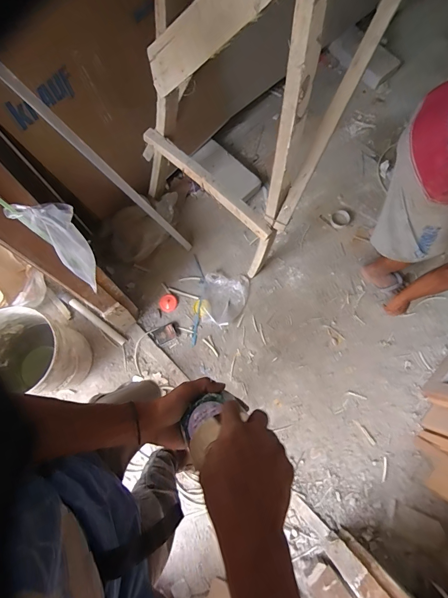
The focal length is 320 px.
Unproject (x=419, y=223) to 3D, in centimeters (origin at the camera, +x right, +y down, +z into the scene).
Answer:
(62.6, -24.2, 103.0)

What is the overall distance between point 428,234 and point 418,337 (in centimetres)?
63.0

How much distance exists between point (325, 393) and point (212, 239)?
898 millimetres

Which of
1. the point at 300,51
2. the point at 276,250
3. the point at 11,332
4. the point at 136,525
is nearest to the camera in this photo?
the point at 136,525

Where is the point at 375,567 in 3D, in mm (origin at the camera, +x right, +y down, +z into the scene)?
(464, 821, 984)

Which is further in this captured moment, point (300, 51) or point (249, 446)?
point (300, 51)

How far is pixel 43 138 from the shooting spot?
3.427 ft

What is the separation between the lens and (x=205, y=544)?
126.9 centimetres

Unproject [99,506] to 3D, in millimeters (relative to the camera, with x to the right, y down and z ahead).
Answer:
(-184, 305, 473)

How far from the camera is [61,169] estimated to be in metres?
1.178

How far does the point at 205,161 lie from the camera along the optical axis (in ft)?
5.357

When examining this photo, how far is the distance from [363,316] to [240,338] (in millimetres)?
588

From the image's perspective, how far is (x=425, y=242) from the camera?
3.547ft

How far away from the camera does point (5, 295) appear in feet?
4.161

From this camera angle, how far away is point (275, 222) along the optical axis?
1055 millimetres

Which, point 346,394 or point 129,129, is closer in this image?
point 129,129

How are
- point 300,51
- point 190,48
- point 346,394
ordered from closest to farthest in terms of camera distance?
point 300,51 < point 190,48 < point 346,394

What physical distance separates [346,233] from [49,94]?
52.99 inches

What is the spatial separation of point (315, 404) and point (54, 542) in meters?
1.240

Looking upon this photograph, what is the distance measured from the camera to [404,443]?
53.63 inches

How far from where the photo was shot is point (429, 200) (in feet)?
3.079

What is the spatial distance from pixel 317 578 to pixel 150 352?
106.5cm

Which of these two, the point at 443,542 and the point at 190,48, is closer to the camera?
the point at 190,48
